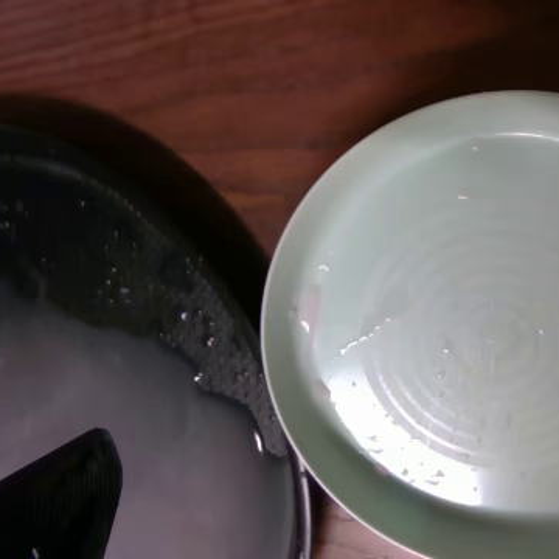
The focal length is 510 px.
Given the gripper's current pointing direction, how far ahead of the fingertips is the plate at pixel (525,286)? Around 4.4 inches
Determine the left-right offset of the plate at pixel (525,286) from the fingertips. 2.7 inches right
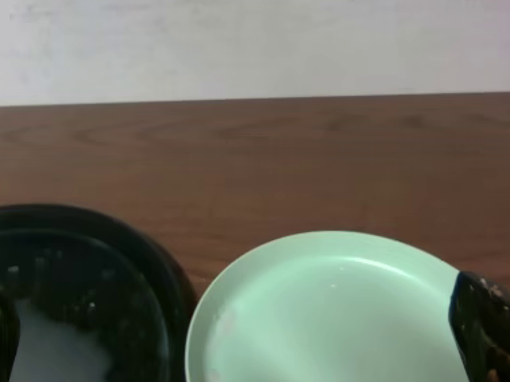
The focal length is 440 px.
Given the gripper's current pointing direction, how far ahead of the fingertips is the plate at pixel (320,325)? Around 5.4 inches
Determine the left-right offset of the plate at pixel (320,325) from the fingertips. 2.5 inches right
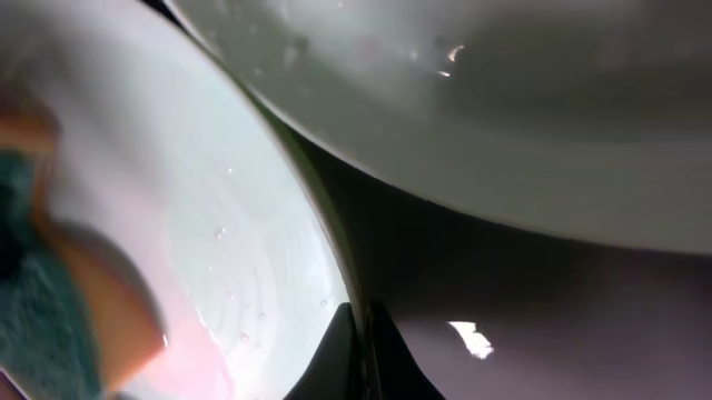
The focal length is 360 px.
Given the gripper's current pointing direction, how far ahead of the fingertips is the plate at pixel (181,181)? Around 1.1 inches
Determine the left-right offset of the plate at pixel (181,181) from the fingertips. 2.0 inches left
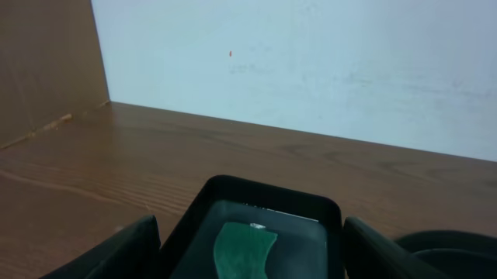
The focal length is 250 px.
Given the gripper's current pointing direction, how far ahead of the fingertips is the green sponge at pixel (244,241)? Around 5.4 inches
